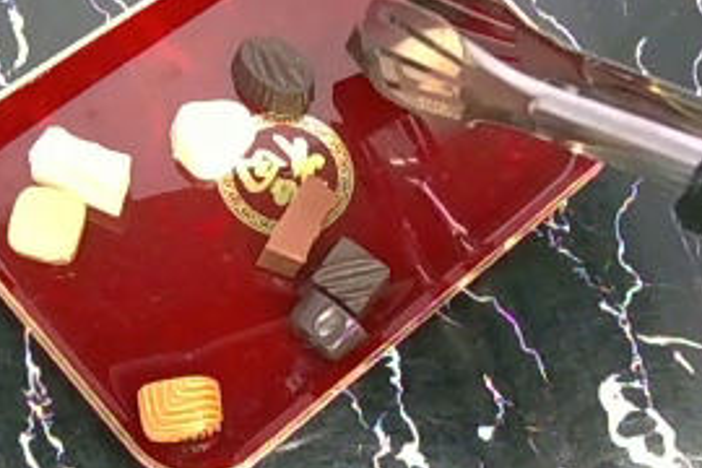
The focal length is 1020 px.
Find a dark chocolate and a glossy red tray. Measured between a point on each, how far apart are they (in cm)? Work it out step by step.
Dark chocolate: pixel (321, 321), depth ≈ 36.4 cm
Glossy red tray: pixel (165, 295), depth ≈ 38.2 cm
Offset in the image plane ≈ 5.9 cm
Depth offset = 38.2 - 36.4 = 1.8 cm
Total distance = sqrt(offset in the image plane^2 + depth offset^2) = sqrt(5.9^2 + 1.8^2) = 6.2 cm
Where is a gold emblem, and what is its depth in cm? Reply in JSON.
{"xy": [292, 152], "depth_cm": 40.7}
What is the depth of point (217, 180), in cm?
39.8
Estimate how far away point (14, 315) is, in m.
0.37
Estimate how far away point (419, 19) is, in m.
0.34
